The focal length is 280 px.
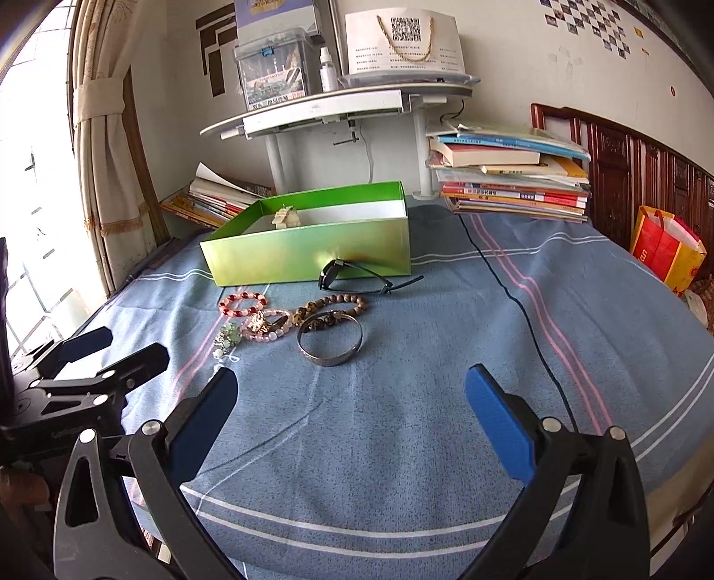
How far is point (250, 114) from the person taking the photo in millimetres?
350

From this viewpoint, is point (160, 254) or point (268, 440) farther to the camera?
point (160, 254)

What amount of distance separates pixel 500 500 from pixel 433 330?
0.526 feet

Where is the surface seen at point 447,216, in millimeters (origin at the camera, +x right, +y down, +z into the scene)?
(168, -132, 457)

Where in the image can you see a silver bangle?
(330, 341)

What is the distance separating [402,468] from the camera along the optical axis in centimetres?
14.3

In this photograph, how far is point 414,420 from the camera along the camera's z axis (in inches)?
6.72

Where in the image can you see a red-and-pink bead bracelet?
(243, 304)

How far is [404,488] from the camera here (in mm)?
131

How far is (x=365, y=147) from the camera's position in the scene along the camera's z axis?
2.032 feet

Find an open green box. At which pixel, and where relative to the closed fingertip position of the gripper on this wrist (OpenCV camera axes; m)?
[308,252], offset (-0.054, -0.081, 0.192)

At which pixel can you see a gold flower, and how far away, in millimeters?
(263,328), 270 millimeters

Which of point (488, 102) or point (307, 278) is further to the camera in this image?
point (488, 102)

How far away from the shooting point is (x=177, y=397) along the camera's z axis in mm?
203

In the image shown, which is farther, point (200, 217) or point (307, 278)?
point (200, 217)

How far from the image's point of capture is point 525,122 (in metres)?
0.52

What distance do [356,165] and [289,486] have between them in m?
0.68

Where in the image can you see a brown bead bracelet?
(330, 308)

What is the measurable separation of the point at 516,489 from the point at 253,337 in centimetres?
26.1

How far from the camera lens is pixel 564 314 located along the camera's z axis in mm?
221

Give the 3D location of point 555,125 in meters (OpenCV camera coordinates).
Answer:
(0.556, -0.453, 0.497)

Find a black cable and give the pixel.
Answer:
[529,326]

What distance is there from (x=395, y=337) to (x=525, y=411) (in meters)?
0.17
